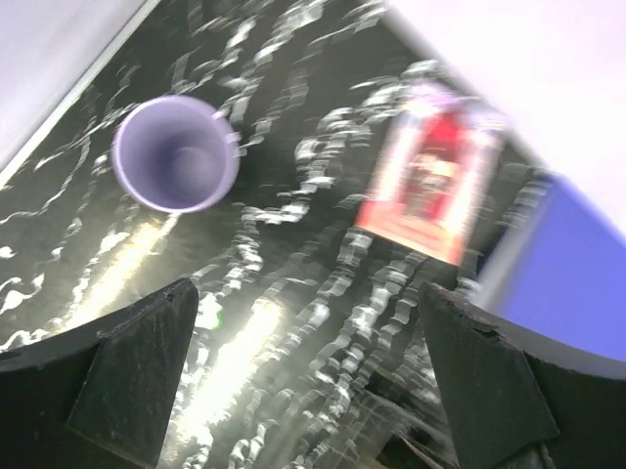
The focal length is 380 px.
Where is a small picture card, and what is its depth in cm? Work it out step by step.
Pixel: (435, 166)
Edge pixels: (406, 245), (461, 97)
Size in the image = √((461 - 406)² + (245 - 97)²) = 158 px
Physical size ≈ 19.7 cm
Depth = focal length · physical size / size in the image = 380 · 19.7 / 158 = 47.4 cm
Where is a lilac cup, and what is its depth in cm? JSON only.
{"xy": [174, 149], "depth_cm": 39.6}
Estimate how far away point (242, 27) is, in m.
0.412
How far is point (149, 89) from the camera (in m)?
0.395
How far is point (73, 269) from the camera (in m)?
0.388
